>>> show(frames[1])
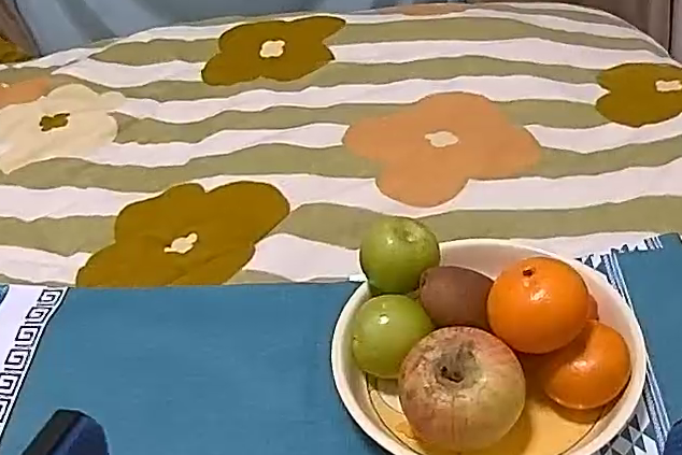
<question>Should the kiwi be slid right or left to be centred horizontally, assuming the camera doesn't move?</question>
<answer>Left</answer>
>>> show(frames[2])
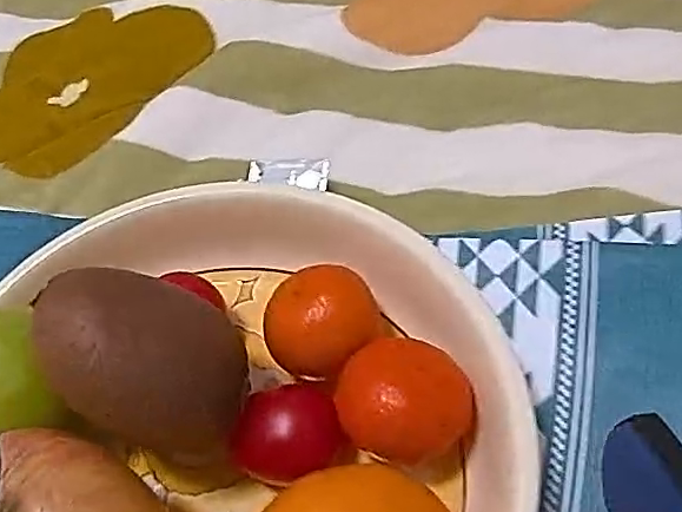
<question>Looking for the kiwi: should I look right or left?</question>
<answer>Left</answer>
